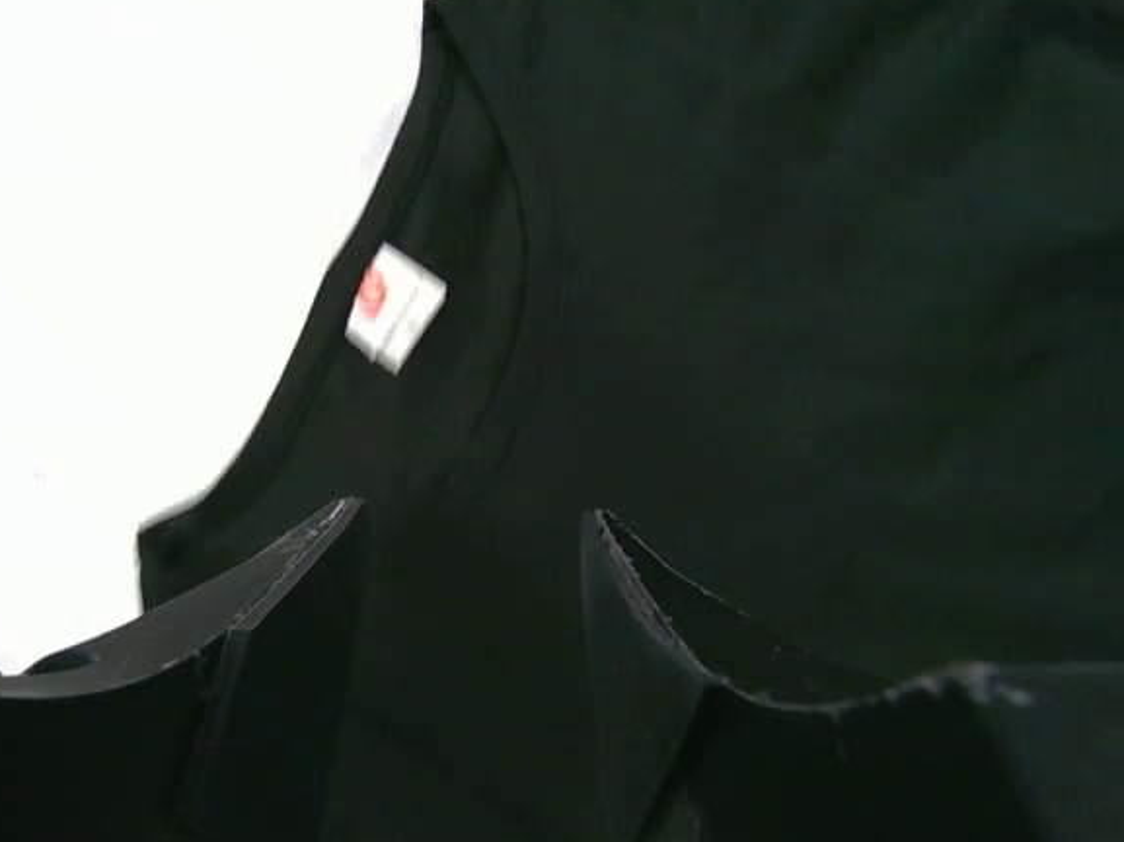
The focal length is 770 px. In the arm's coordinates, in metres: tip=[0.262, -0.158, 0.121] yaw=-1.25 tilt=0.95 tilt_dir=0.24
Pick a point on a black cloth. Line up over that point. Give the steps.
Black cloth: pixel (770, 223)
Spot straight below the gripper: (448, 505)
Error right in the picture ≈ 0.108 m
Error up in the picture ≈ 0.098 m
Picture right, in the arm's axes = (cos(yaw), sin(yaw)) = (cos(-1.25), sin(-1.25)) = (0.315, -0.949)
Picture up, in the arm's axes = (-sin(yaw), cos(yaw)) = (0.949, 0.315)
Move = error right · picture right + error up · picture up = 0.108 · (0.315, -0.949) + 0.098 · (0.949, 0.315) = (0.127, -0.072) m
New position = tip + move = (0.262, -0.158) + (0.127, -0.072) = (0.389, -0.230) m
Length of the move = √(0.127² + (-0.072)²) = 0.146 m
Already lined up (within 0.02 m)? 0.146 ≥ 0.02, so no
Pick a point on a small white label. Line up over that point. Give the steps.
Small white label: pixel (398, 299)
Spot straight below the gripper: (448, 505)
Error right in the picture ≈ -0.018 m
Error up in the picture ≈ 0.067 m
Picture right, in the arm's axes = (cos(yaw), sin(yaw)) = (cos(-1.25), sin(-1.25)) = (0.315, -0.949)
Picture up, in the arm's axes = (-sin(yaw), cos(yaw)) = (0.949, 0.315)
Move = error right · picture right + error up · picture up = -0.018 · (0.315, -0.949) + 0.067 · (0.949, 0.315) = (0.058, 0.038) m
New position = tip + move = (0.262, -0.158) + (0.058, 0.038) = (0.320, -0.120) m
Length of the move = √(0.058² + 0.038²) = 0.069 m
Already lined up (within 0.02 m)? 0.069 ≥ 0.02, so no
